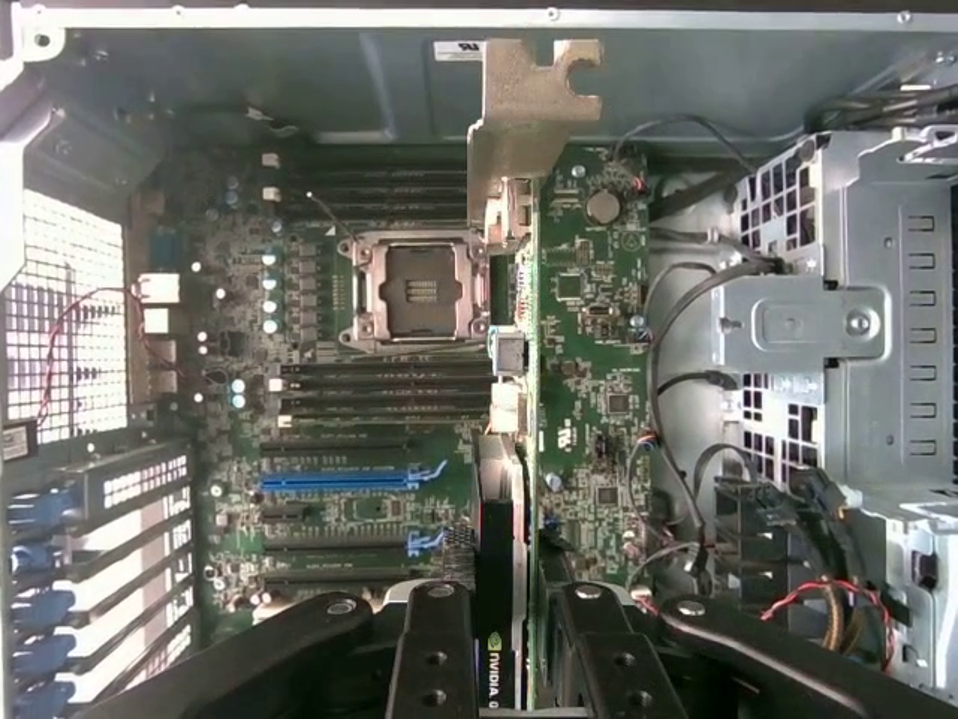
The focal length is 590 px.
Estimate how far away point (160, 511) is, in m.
0.32
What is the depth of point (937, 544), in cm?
28.2
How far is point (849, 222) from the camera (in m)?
0.29
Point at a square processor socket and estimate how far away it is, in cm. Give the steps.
Pixel: (421, 283)
Opposite edges: (354, 291), (487, 289)
Apparent span = √((487 - 354)² + (291 - 289)²) = 133 px
True span ≈ 8.2 cm
Depth = focal length × true span / apparent span = 590 × 8.2 / 133 = 36.4 cm
